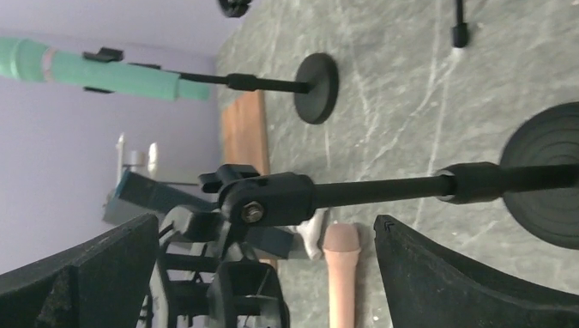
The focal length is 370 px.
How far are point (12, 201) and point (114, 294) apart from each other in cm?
91.1

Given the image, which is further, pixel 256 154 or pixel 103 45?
pixel 103 45

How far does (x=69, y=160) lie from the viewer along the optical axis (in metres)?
0.87

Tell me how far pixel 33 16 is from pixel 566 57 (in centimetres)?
96.2

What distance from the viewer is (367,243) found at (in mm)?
493

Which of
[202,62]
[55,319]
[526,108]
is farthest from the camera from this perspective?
[202,62]

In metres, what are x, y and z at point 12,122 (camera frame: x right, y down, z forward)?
(-0.632, -0.095, 0.826)

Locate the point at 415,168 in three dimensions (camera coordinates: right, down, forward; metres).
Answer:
(0.141, 0.006, 0.421)

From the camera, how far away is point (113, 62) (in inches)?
16.03

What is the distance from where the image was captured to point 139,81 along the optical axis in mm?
408

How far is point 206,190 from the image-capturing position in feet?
0.55

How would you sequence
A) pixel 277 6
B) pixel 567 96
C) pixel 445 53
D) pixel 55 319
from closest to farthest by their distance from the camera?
pixel 55 319
pixel 567 96
pixel 445 53
pixel 277 6

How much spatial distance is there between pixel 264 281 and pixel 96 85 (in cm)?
35.1

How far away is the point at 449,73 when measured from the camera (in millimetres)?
382

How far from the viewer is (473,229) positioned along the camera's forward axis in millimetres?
359

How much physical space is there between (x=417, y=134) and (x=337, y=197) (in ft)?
0.93

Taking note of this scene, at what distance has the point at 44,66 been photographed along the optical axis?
1.263 feet

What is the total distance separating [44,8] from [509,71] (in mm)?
868

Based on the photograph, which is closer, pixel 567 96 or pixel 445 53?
pixel 567 96

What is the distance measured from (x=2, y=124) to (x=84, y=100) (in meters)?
0.18

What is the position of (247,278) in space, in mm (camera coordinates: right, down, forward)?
(-17, 47, 150)

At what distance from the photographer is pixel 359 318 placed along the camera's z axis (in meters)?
0.50

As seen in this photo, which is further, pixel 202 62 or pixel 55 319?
pixel 202 62
